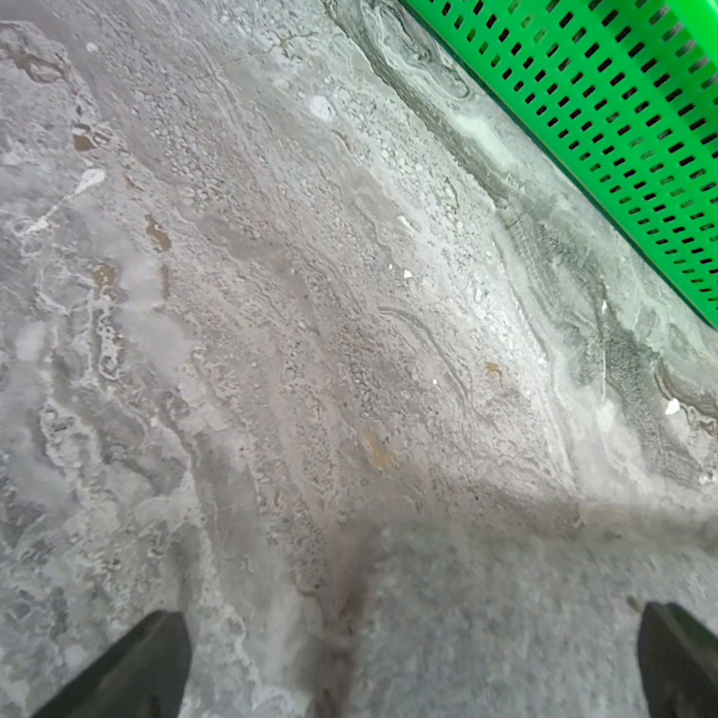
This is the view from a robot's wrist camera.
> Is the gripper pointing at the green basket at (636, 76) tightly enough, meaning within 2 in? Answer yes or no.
No.
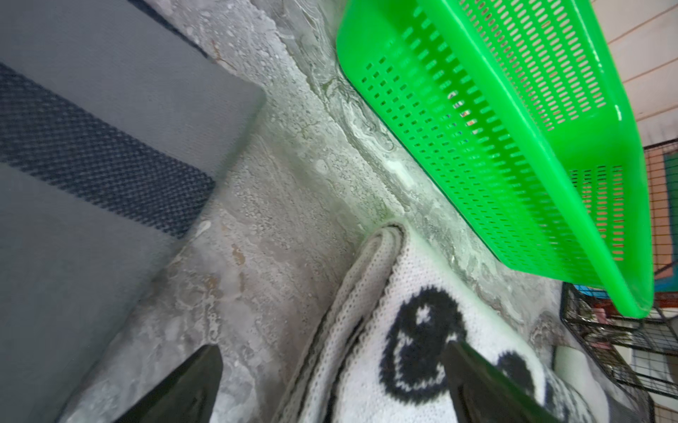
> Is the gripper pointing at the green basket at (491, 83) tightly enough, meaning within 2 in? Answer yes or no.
No.
